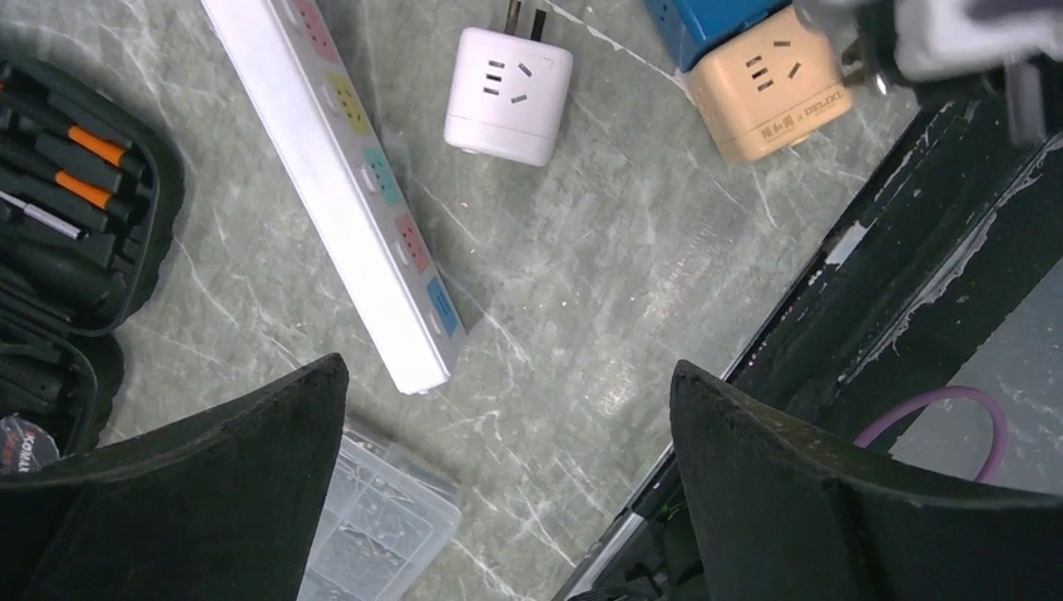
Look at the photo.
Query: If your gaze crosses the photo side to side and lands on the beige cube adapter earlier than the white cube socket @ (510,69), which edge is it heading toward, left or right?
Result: left
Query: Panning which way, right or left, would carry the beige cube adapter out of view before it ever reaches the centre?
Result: left
